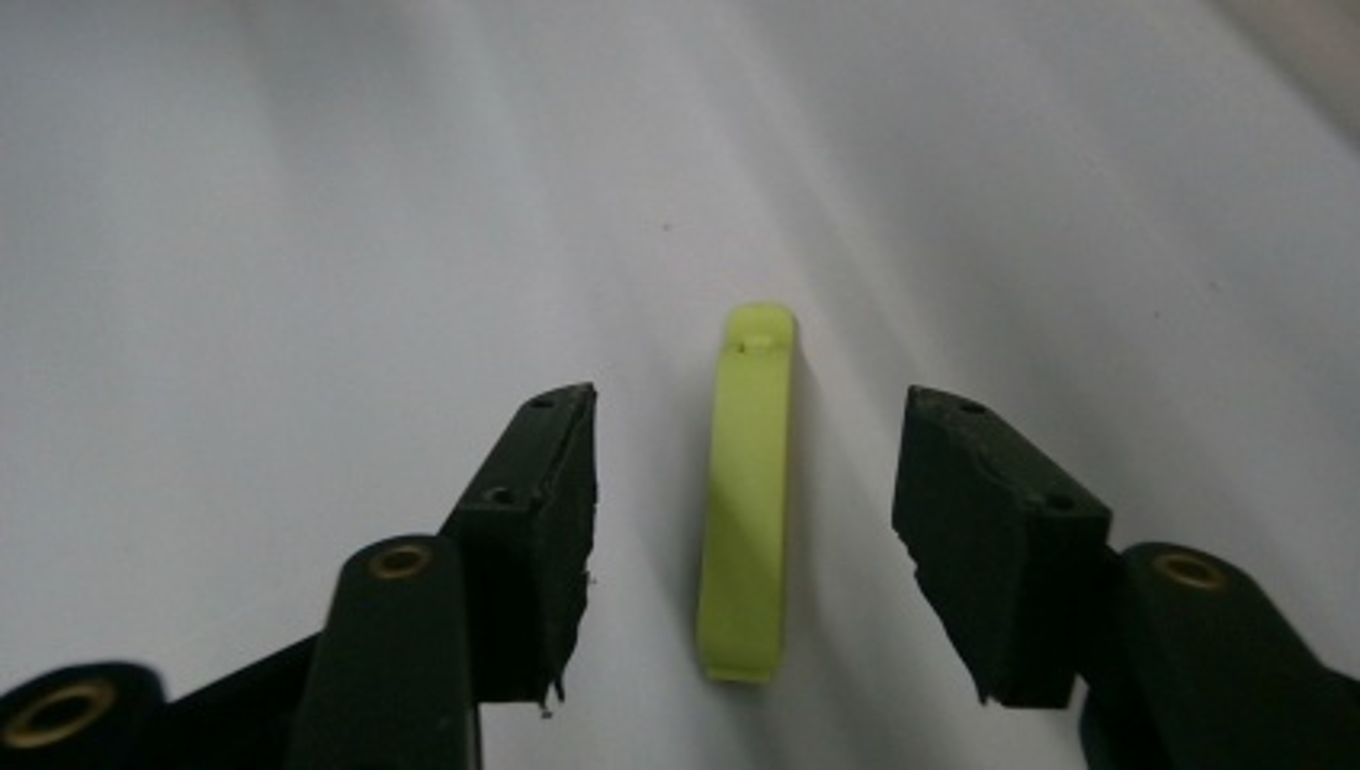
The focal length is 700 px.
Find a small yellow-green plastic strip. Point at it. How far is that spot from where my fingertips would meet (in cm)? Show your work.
Where the fingertips would meet: pixel (734, 425), depth ≈ 11.2 cm
Small yellow-green plastic strip: pixel (745, 482), depth ≈ 12.4 cm
Ahead = object depth − fingertip depth = 12.4 − 11.2 = 1.2 cm
Right of the fingertips ≈ 0.3 cm
Down from the fingertips ≈ 1.1 cm
Distance = √(ahead² + right² + down²) = √(1.2² + 0.3² + 1.1²) = 1.7 cm
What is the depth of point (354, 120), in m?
0.174
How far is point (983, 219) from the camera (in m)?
0.142
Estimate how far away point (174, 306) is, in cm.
16.2
